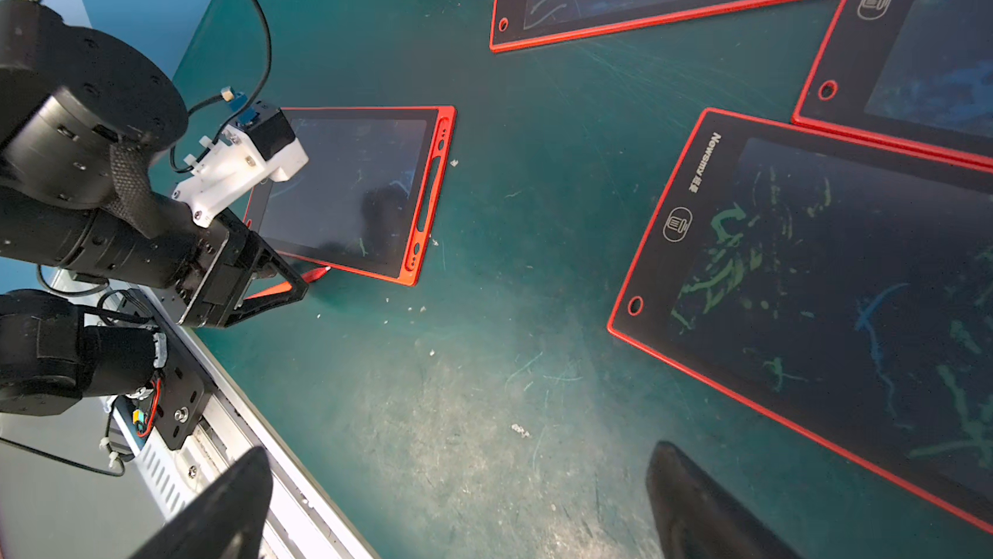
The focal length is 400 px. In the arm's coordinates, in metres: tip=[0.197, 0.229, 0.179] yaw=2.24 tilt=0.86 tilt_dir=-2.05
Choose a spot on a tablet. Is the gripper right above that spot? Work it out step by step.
Tablet: pixel (816, 286)
Where the gripper would land: (579, 421)
Error right in the image: about 0.126 m
Error up in the image: about 0.067 m
Image right, in the arm's axes = (cos(yaw), sin(yaw)) = (cos(2.24), sin(2.24)) = (-0.620, 0.784)
Image up, in the arm's axes = (-sin(yaw), cos(yaw)) = (-0.784, -0.620)
Move = error right * image right + error up * image up = 0.126 * (-0.620, 0.784) + 0.067 * (-0.784, -0.620) = (-0.131, 0.057) m
New position = tip + move = (0.197, 0.229) + (-0.131, 0.057) = (0.066, 0.286) m
Distance to move = sqrt((-0.131)^2 + 0.057^2) = 0.143 m
Lined up (within 0.02 m)? 0.143 >= 0.02, so no
